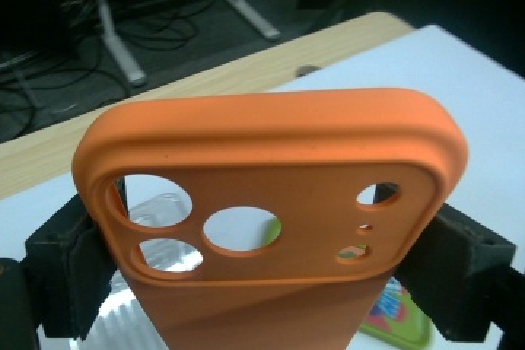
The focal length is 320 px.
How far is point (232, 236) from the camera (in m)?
0.30
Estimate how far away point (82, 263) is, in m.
0.07
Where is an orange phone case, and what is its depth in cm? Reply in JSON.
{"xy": [282, 153], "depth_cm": 5.3}
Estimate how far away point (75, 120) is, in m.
0.41
